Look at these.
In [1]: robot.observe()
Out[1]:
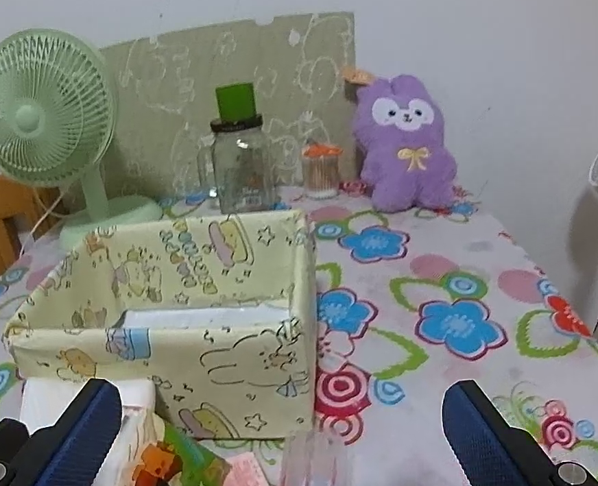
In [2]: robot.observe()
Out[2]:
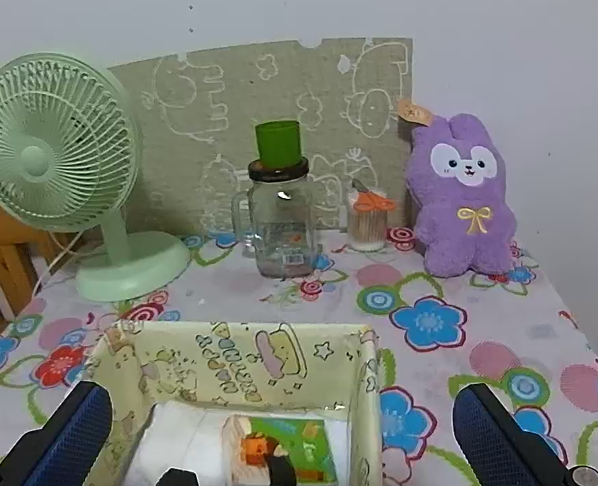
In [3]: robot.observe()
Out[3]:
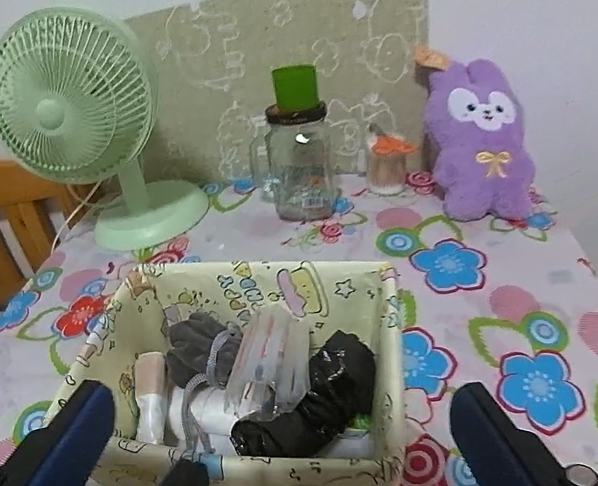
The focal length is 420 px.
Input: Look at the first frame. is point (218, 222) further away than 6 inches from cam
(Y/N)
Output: Y
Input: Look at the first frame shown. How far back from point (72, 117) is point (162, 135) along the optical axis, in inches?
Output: 9.2
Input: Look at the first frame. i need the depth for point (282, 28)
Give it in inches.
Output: 23.7
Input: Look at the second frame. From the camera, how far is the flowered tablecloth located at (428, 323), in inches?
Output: 16.7
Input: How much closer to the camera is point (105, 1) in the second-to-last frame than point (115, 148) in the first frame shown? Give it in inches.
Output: 7.0
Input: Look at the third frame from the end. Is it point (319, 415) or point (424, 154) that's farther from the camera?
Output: point (424, 154)
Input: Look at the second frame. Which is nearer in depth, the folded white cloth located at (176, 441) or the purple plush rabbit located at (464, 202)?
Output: folded white cloth
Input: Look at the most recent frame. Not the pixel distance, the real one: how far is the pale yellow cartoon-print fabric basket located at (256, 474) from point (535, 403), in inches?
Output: 9.0
